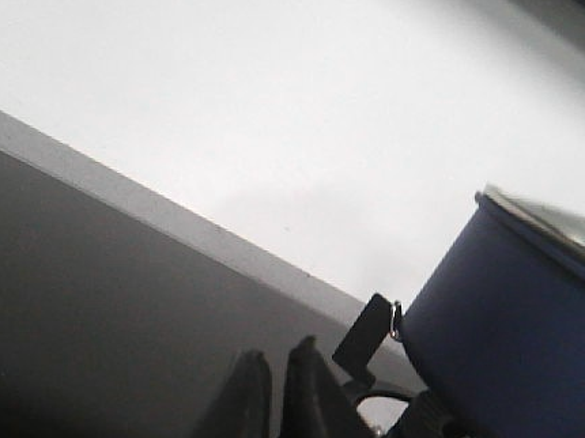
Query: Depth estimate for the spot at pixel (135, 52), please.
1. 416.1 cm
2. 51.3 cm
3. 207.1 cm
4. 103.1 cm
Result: 2
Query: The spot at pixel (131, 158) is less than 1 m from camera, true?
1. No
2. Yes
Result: 2
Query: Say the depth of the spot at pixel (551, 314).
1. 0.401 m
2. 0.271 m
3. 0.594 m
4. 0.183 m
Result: 2
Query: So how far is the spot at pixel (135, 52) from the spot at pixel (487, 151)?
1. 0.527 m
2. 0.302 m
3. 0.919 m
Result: 2
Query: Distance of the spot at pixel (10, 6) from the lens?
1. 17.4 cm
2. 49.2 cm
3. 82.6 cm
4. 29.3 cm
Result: 2
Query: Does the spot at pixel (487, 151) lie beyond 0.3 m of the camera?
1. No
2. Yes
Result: 2
